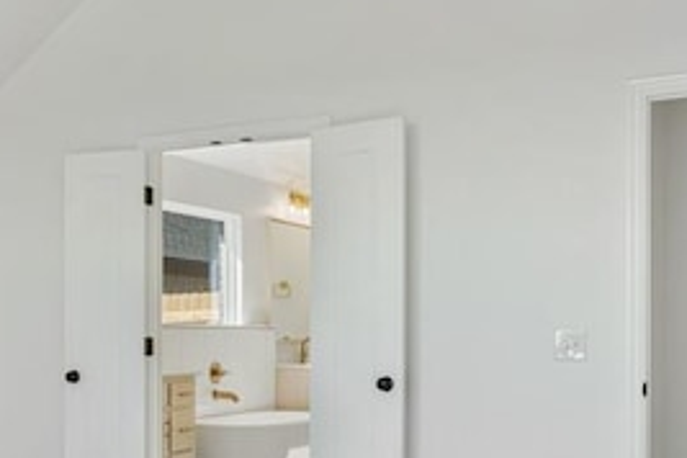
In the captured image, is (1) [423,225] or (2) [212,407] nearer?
(1) [423,225]

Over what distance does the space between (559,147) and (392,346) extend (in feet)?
3.40

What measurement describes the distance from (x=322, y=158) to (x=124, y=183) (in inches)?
42.8

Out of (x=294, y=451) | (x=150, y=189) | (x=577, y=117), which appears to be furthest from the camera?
(x=294, y=451)

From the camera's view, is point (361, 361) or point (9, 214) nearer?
point (361, 361)

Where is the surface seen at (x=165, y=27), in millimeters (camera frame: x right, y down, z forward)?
(-880, -989, 4952)

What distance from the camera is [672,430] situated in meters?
5.04

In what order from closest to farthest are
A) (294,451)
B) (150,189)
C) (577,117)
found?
(577,117)
(150,189)
(294,451)

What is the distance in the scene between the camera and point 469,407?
417 centimetres

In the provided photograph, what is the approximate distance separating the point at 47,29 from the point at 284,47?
135 cm

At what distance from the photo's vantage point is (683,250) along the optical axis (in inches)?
201

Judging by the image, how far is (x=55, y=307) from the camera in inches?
202

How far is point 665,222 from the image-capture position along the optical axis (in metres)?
5.12

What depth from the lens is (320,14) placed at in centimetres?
463

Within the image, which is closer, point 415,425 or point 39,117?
point 415,425

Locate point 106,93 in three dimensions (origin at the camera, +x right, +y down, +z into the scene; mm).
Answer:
(-1215, -690, 5087)

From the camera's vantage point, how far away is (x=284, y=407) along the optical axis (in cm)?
790

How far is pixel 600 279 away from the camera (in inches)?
158

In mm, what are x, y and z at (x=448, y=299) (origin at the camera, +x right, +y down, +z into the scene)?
(431, 301, 4244)

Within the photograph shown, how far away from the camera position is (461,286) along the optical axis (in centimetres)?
423

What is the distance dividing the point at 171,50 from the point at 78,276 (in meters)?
1.22

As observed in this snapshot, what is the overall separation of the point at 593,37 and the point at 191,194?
13.4ft

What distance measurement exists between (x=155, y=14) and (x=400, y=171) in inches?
62.4
